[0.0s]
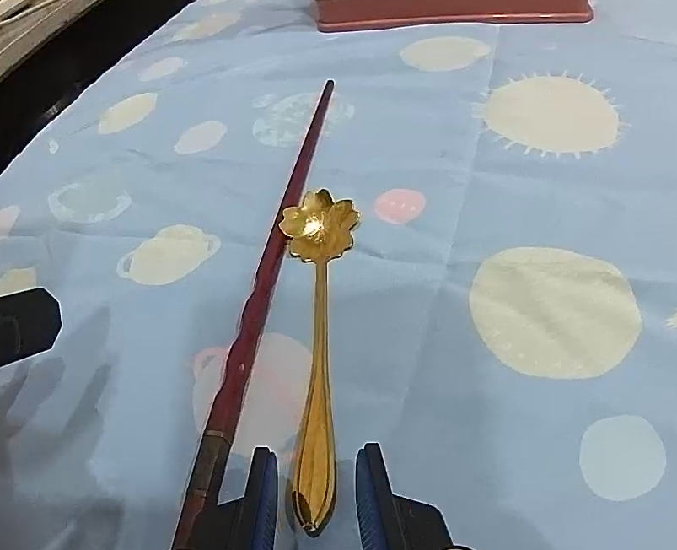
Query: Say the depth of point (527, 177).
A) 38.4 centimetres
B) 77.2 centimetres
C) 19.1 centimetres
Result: C
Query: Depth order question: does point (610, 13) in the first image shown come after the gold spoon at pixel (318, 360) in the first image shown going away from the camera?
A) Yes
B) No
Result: A
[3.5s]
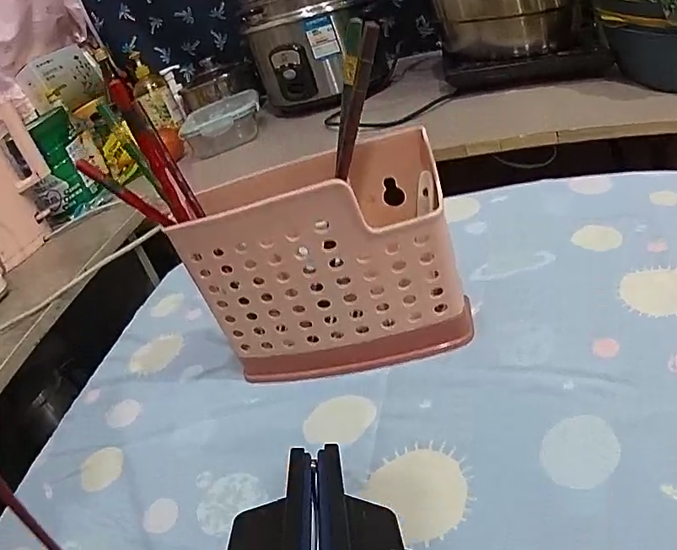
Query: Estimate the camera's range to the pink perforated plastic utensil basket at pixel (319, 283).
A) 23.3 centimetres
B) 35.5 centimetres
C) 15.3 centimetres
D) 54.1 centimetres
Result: B
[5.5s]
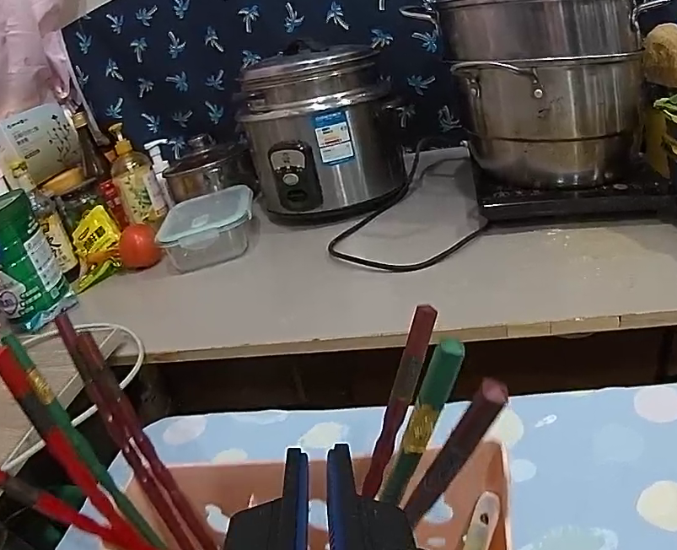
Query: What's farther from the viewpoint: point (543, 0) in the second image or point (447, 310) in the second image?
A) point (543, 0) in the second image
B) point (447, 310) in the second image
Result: A
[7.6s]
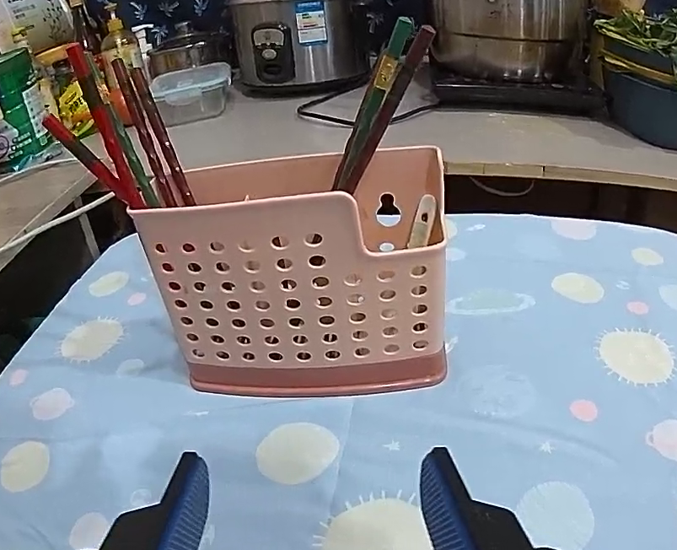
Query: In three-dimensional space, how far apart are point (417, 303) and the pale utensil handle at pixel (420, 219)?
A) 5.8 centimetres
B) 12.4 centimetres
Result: A
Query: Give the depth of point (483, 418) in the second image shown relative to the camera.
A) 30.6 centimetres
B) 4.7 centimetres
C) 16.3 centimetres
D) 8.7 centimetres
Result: A
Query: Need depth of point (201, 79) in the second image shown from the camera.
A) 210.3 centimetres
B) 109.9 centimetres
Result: B
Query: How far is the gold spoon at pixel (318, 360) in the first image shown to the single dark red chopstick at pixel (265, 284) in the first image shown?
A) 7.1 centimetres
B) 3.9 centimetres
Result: B
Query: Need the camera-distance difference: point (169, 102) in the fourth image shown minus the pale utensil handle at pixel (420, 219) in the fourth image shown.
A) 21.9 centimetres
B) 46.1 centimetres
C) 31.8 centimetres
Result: B
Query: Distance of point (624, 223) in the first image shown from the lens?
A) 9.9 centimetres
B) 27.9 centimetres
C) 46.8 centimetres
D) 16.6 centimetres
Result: D
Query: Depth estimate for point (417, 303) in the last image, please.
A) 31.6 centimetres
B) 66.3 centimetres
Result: A
